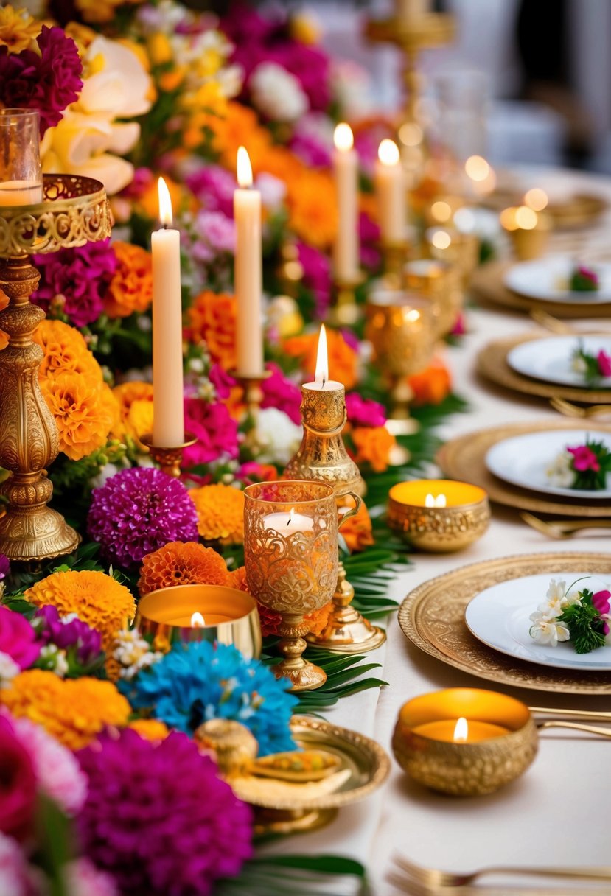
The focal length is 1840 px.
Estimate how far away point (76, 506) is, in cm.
160.5
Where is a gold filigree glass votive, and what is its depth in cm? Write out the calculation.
Location: (292, 562)
Edges: (289, 480), (299, 689)
Size in pixels = sqrt((299 - 289)^2 + (689 - 480)^2) = 209 px
Real size: about 15.6 cm
Distance from the camera = focal length * real size / size in pixels = 1840 * 15.6 / 209 = 137.3 cm
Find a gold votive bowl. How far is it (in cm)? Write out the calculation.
Location: (468, 756)
Edges: (393, 740), (537, 740)
Size in pixels = 537 - 393 = 144 px
Real size: about 10.0 cm
Distance from the camera = focal length * real size / size in pixels = 1840 * 10.0 / 144 = 127.8 cm
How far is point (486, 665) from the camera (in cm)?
142.8
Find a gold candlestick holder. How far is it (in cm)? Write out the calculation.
Location: (342, 480)
Edges: (317, 389), (351, 652)
Size in pixels = sqrt((351 - 317)^2 + (652 - 389)^2) = 265 px
Real size: about 21.4 cm
Distance from the camera = focal length * real size / size in pixels = 1840 * 21.4 / 265 = 148.6 cm
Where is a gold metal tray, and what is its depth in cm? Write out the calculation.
Location: (315, 795)
Edges: (256, 818), (378, 745)
Size in pixels = sqrt((378 - 256)^2 + (818 - 745)^2) = 142 px
Real size: about 9.7 cm
Distance from the camera = focal length * real size / size in pixels = 1840 * 9.7 / 142 = 125.7 cm
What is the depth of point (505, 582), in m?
1.536
